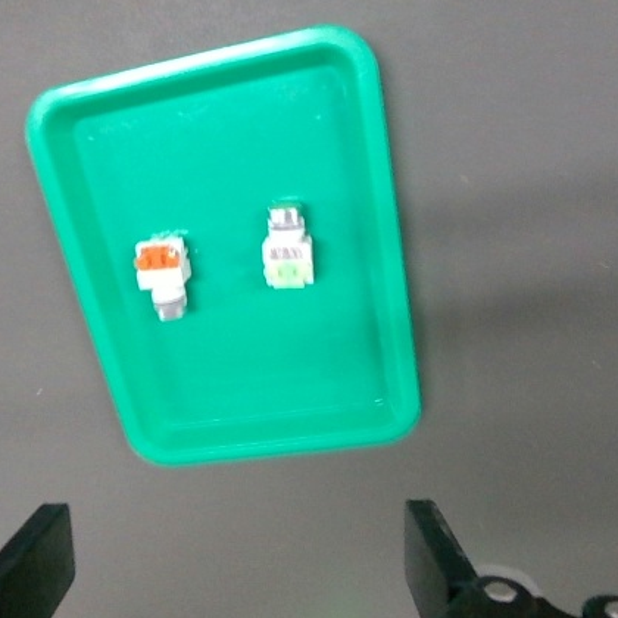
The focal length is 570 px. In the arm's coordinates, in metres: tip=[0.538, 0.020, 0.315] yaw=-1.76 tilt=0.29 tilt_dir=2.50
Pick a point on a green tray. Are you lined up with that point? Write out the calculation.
Green tray: at (181, 147)
Spot straight below the gripper: (311, 273)
Gap right in the image ~ -0.103 m
Gap up in the image ~ 0.093 m
Image right, in the arm's axes = (cos(yaw), sin(yaw)) = (cos(-1.76), sin(-1.76)) = (-0.188, -0.982)
Image up, in the arm's axes = (-sin(yaw), cos(yaw)) = (0.982, -0.188)
Move = gap right * image right + gap up * image up = -0.103 * (-0.188, -0.982) + 0.093 * (0.982, -0.188) = (0.111, 0.084) m
Target = tip + move = (0.538, 0.020) + (0.111, 0.084) = (0.649, 0.104) m
Length of the move = sqrt(0.111**2 + 0.084**2) = 0.139 m
Lined up (within 0.02 m)? 0.139 >= 0.02, so no
